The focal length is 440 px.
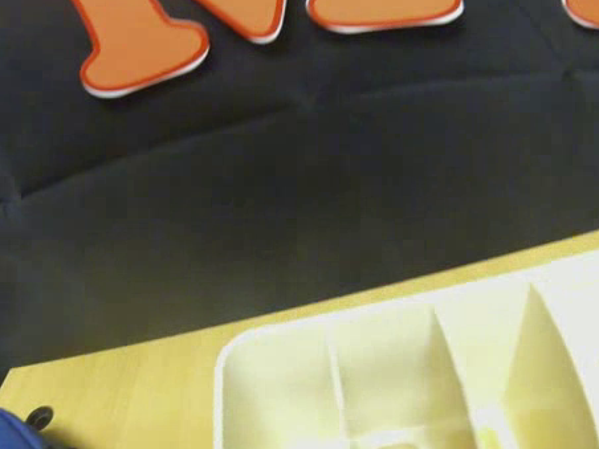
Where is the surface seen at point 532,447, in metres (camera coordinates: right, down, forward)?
(0.227, 0.201, 0.290)

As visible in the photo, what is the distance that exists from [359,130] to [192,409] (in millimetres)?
404

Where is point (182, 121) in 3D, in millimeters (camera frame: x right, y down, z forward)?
(-106, -116, 386)

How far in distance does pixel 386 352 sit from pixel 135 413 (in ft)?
1.136

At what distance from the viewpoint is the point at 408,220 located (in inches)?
20.13

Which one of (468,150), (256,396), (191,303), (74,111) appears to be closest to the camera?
(256,396)

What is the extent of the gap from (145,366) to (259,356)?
0.316 m

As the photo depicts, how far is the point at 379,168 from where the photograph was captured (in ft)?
1.499

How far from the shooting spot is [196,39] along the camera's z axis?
33.5cm

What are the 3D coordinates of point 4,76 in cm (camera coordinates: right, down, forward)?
(-26.3, -18.2, 31.5)

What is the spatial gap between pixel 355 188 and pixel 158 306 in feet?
1.027

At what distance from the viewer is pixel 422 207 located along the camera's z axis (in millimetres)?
500

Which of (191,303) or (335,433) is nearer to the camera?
(335,433)

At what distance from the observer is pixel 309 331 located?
0.965 feet

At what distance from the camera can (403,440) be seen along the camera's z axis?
344 millimetres

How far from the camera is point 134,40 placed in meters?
0.323

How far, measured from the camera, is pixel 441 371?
0.316 m

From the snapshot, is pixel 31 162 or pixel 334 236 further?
pixel 334 236

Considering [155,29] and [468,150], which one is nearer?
[155,29]

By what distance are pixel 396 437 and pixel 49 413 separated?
18.70 inches

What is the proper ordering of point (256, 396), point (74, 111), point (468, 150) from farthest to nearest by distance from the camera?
point (468, 150), point (74, 111), point (256, 396)

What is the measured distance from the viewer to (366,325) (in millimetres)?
294

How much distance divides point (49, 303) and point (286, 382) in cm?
38.7
